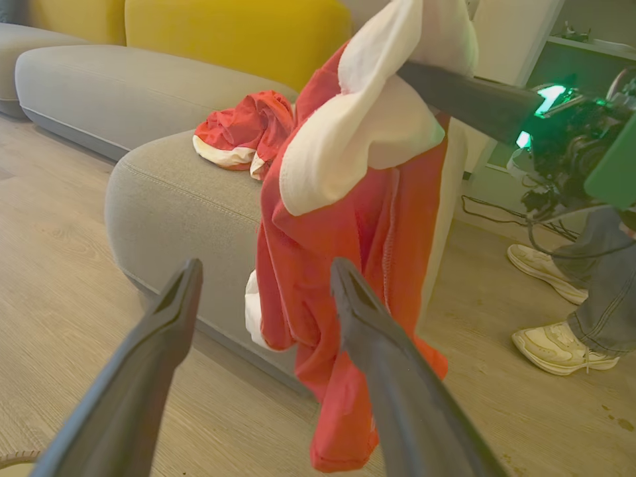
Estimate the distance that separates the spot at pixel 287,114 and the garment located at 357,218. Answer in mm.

approx. 312 millimetres

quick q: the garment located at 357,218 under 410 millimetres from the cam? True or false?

true

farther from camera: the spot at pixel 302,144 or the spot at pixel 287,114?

the spot at pixel 287,114

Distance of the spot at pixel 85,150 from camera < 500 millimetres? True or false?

false

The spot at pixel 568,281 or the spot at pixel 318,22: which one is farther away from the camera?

the spot at pixel 318,22

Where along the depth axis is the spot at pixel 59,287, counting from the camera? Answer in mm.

approx. 676 millimetres

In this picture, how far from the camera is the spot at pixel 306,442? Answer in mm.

approx. 553 millimetres

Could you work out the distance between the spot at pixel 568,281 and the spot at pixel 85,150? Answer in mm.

approx. 1830 millimetres

